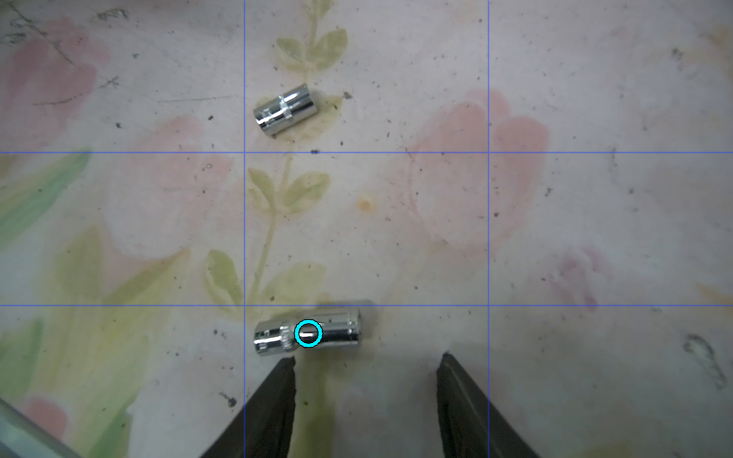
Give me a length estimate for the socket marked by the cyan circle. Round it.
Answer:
It's about 0.04m long.
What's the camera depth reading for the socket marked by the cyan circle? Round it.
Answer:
It's roughly 0.10m from the lens.
